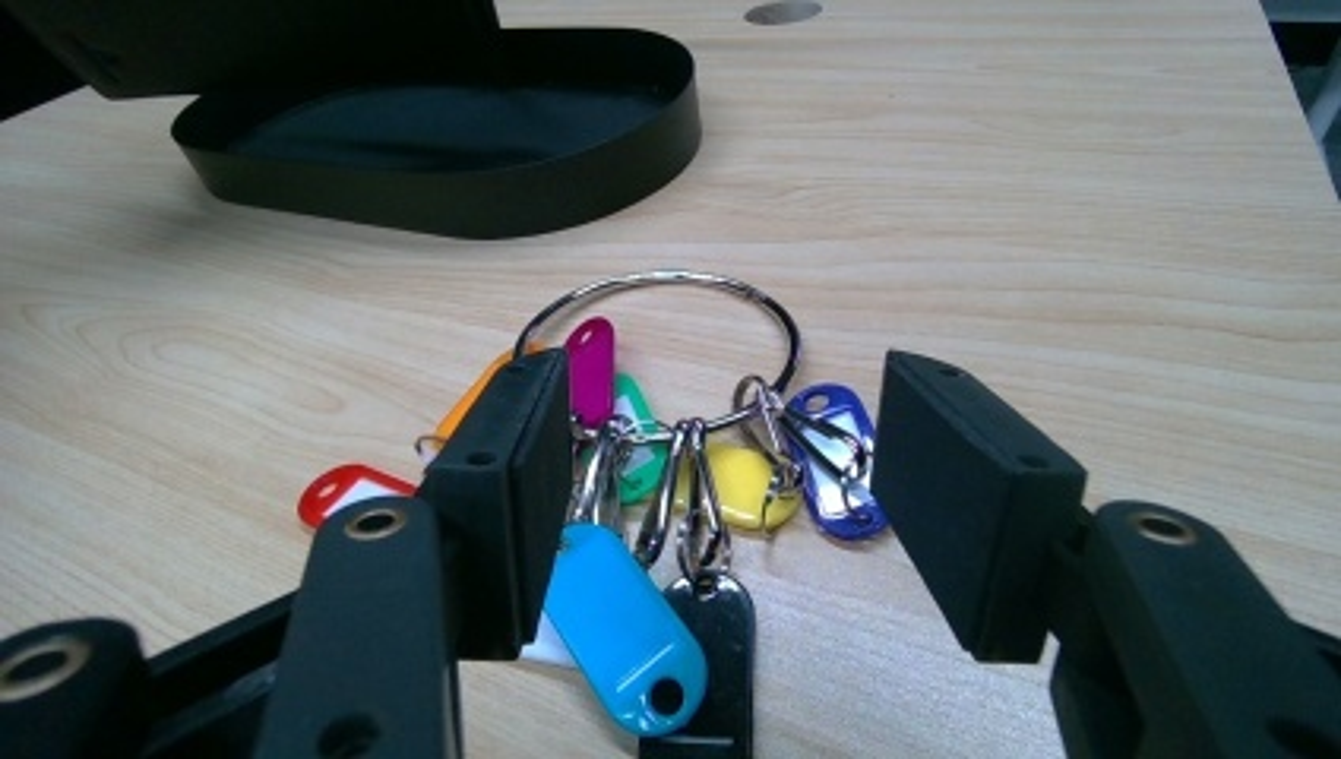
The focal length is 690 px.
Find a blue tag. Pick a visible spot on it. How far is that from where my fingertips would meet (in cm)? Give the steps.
Where the fingertips would meet: pixel (723, 419), depth ≈ 11.2 cm
Blue tag: pixel (634, 649), depth ≈ 13.5 cm
Ahead = object depth − fingertip depth = 13.5 − 11.2 = 2.3 cm
Right of the fingertips ≈ -1.6 cm
Down from the fingertips ≈ 4.7 cm
Straight-line distance = √(ahead² + right² + down²) = √(2.3² + (-1.6)² + 4.7²) = 5.5 cm
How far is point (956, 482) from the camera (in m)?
0.081
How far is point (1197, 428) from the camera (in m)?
0.168
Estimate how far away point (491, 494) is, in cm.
7.2
